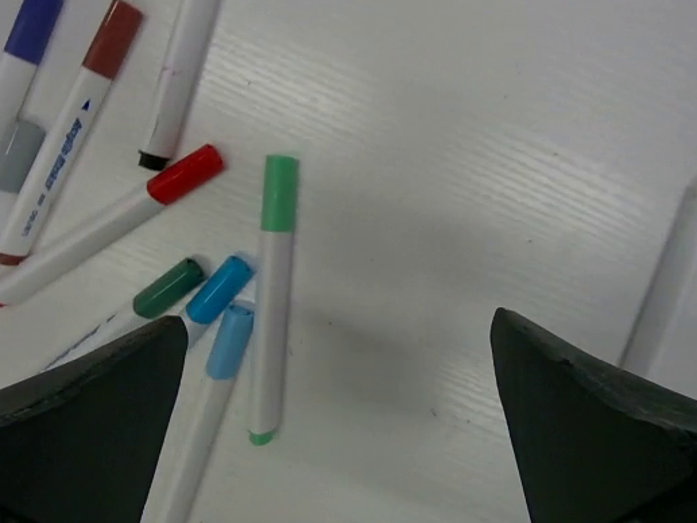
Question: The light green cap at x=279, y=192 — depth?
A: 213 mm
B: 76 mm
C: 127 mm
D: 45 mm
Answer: A

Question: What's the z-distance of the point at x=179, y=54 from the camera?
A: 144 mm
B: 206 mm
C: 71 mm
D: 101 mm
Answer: B

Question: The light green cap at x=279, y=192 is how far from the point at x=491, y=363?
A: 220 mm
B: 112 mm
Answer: B

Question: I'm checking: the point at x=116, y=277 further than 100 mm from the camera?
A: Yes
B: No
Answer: A

